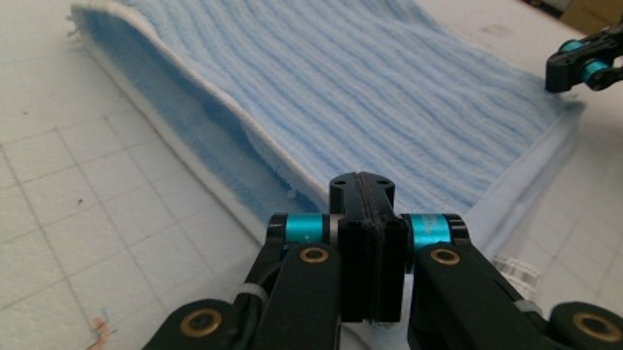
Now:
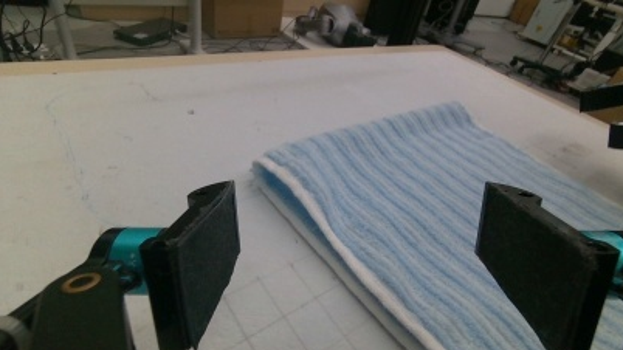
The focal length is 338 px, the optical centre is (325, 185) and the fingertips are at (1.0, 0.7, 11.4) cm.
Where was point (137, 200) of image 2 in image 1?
out of view
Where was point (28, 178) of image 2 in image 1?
out of view
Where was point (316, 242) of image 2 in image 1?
[139, 95]
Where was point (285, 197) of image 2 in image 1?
[113, 49]
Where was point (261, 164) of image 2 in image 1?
[86, 8]
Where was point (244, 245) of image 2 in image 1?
[49, 96]
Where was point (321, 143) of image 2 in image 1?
out of view
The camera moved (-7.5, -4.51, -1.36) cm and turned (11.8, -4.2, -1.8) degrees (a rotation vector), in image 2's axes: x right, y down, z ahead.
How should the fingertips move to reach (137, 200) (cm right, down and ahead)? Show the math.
Match in image 1: out of view, so can't triangulate
Estimated depth: about 19.7 cm
Right of the camera = (x - centre x) * depth / focal length = (137 - 325) * 19.7 / 338 = -11.0 cm
Down from the camera = (y - centre y) * depth / focal length = (200 - 185) * 19.7 / 338 = 0.9 cm
From the fingertips = (right, down, depth) - fingertips = (-11.0, 0.9, 19.7) - (1.0, 0.7, 11.4) = (-12.0, 0.2, 8.3) cm
Between the fingers? no
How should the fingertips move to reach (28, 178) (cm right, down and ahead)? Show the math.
Match in image 1: out of view, so can't triangulate
Estimated depth: about 19.3 cm
Right of the camera: about -17.2 cm
Down from the camera: about -0.4 cm
From the fingertips = (right, down, depth) - fingertips = (-17.2, -0.4, 19.3) - (1.0, 0.7, 11.4) = (-18.2, -1.1, 7.9) cm
Between the fingers? no
